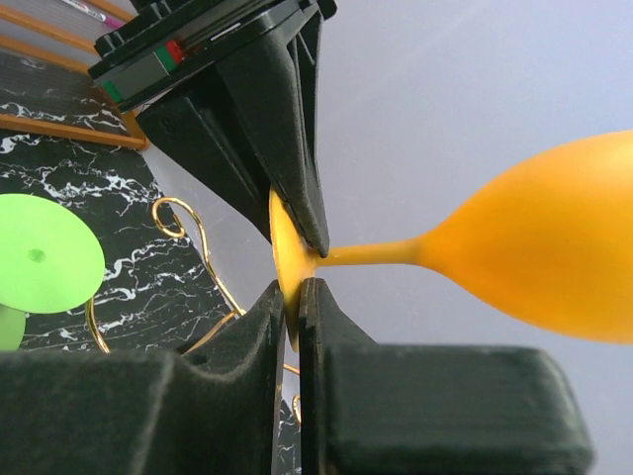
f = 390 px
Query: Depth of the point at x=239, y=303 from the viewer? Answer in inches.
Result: 29.3 in
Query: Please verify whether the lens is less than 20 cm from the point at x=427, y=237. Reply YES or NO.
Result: YES
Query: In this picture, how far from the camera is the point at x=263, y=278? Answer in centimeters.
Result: 72.0 cm
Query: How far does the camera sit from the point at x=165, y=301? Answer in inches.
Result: 24.3 in
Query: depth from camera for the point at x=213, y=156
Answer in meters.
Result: 0.134 m
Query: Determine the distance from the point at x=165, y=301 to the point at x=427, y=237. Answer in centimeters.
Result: 55.3 cm
